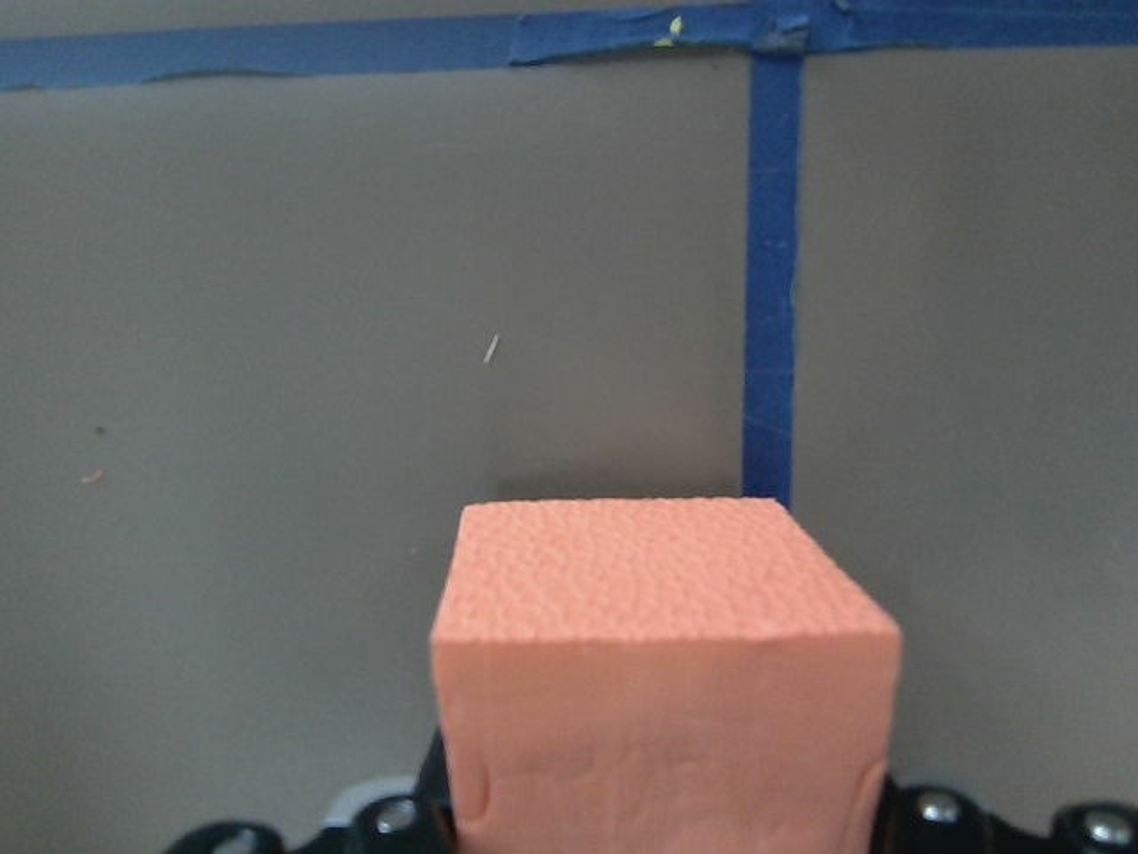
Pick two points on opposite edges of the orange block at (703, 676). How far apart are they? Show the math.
Actual size ≈ 6.6 cm
Opposite edges: (434, 676), (897, 676)
Size in the image = 897 - 434 = 463 px
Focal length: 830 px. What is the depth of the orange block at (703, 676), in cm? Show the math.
Depth = focal length · actual size / size in the image = 830 · 6.6 / 463 = 11.8 cm
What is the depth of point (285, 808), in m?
0.180
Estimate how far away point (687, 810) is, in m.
0.116
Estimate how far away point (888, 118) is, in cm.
15.5
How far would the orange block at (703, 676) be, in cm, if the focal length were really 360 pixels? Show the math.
Depth = focal length · actual size / size in the image = 360 · 6.6 / 463 = 5.1 cm
